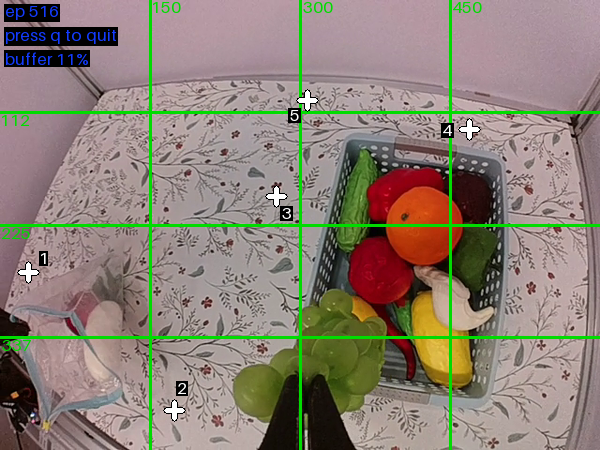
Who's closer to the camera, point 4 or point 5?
point 4

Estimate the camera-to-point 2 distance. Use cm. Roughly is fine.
38 cm

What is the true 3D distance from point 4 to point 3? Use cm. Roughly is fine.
33 cm

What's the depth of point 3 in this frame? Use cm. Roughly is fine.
48 cm

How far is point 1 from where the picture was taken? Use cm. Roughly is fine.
54 cm

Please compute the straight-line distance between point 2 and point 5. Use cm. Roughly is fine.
55 cm

